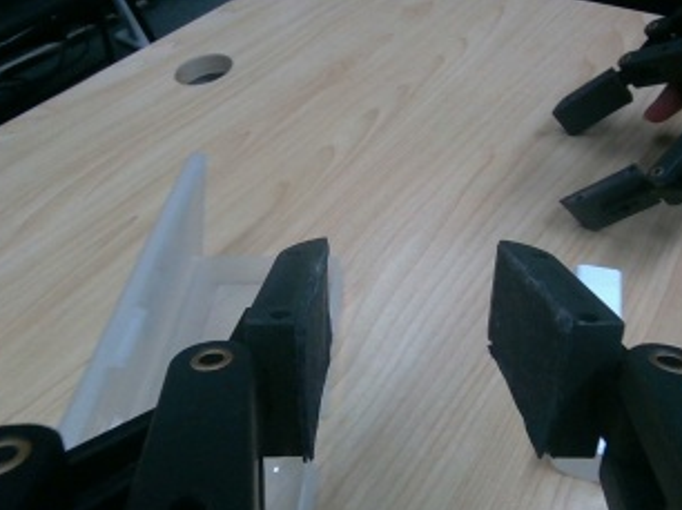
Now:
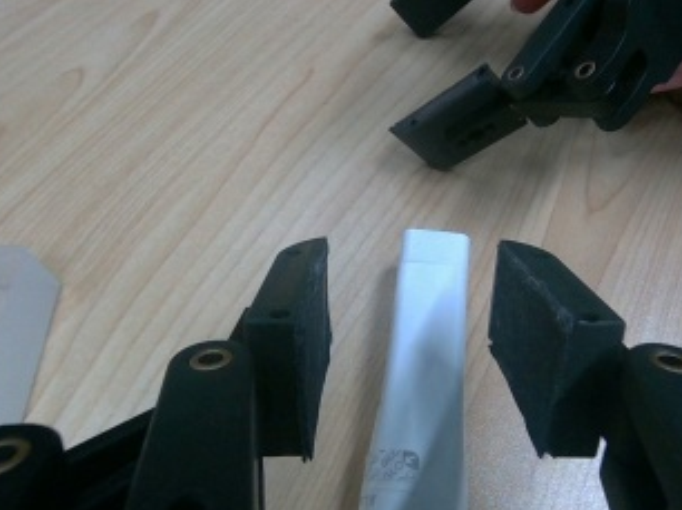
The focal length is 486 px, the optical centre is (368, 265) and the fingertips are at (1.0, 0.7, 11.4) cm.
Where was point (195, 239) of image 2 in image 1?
[424, 263]
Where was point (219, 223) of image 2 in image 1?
[440, 255]
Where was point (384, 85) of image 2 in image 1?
[546, 168]
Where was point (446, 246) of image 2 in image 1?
[607, 276]
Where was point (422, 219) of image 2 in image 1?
[579, 262]
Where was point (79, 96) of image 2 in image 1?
[333, 165]
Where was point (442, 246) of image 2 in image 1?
[604, 276]
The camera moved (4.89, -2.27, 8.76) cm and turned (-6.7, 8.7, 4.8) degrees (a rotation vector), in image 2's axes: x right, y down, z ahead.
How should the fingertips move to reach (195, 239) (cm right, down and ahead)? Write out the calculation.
Same point in image 1: (424, 263)
Lens distortion: small
With the camera's turn undone = (424, 263) rotated by (6.7, -8.7, -4.8) degrees = (347, 204)
Parallax in x = 347 - 195 = 152 px
Pixels from centre = 347 - 368 = -21 px
Depth = (focal length * move right - pixels from centre * move ahead) / parallax = (486 * 4.89 - (-21) * 8.76) / 152 = (2376.54 - (-183.96)) / 152 = 2560.5 / 152 = 16.8 cm
Right of the camera = (x - centre x) * depth / focal length = (195 - 368) * 16.8 / 486 = -6.0 cm
Down from the camera = (y - centre y) * depth / focal length = (239 - 265) * 16.8 / 486 = -0.9 cm
From the fingertips = (right, down, depth) - fingertips = (-6.0, -0.9, 16.8) - (1.0, 0.7, 11.4) = (-7.0, -1.6, 5.4) cm
Between the fingers? no
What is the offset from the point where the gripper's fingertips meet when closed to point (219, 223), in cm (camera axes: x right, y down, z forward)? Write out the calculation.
Same point in image 1: (440, 255)
Lens distortion: small
With the camera's turn undone = (440, 255) rotated by (6.7, -8.7, -4.8) degrees = (363, 195)
Parallax in x = 363 - 219 = 144 px
Pixels from centre = 363 - 368 = -5 px
Depth = (focal length * move right - pixels from centre * move ahead) / parallax = (486 * 4.89 - (-5) * 8.76) / 144 = (2376.54 - (-43.8)) / 144 = 2420.34 / 144 = 16.8 cm
Right of the camera = (x - centre x) * depth / focal length = (219 - 368) * 16.8 / 486 = -5.2 cm
Down from the camera = (y - centre y) * depth / focal length = (223 - 265) * 16.8 / 486 = -1.5 cm
From the fingertips = (right, down, depth) - fingertips = (-5.2, -1.5, 16.8) - (1.0, 0.7, 11.4) = (-6.2, -2.2, 5.4) cm
Between the fingers? no
